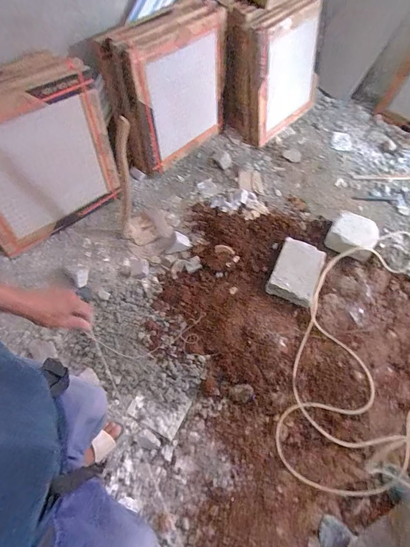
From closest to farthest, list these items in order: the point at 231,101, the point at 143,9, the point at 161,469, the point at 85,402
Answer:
1. the point at 85,402
2. the point at 161,469
3. the point at 143,9
4. the point at 231,101

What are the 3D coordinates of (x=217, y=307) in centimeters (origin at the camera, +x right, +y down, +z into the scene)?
(5.8, 15.1, 147.7)

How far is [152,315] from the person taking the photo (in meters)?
1.432

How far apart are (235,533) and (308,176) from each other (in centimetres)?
174.5

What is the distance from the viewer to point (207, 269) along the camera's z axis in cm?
155.3

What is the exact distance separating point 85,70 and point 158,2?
60.8 centimetres

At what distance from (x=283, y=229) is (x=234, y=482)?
1.158 metres

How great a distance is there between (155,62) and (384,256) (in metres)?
1.412

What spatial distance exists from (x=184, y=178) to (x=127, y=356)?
3.411ft

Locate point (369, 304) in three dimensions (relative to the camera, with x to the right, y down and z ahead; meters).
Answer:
(0.778, 0.145, 1.549)

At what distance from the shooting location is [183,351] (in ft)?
4.458

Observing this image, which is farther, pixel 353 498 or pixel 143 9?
pixel 143 9

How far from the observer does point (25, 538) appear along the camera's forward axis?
0.349 meters

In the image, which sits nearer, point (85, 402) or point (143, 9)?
point (85, 402)

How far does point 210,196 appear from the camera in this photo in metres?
1.849

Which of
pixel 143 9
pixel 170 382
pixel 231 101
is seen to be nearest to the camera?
pixel 170 382

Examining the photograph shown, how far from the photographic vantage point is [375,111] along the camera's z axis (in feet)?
7.430

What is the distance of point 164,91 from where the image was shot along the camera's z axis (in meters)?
1.540

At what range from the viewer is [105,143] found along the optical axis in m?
1.487

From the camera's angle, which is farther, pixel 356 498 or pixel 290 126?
pixel 290 126

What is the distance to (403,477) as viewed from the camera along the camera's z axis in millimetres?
1181

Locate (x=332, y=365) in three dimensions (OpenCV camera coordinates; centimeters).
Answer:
(53.4, 38.6, 137.7)

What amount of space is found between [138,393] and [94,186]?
3.199 ft
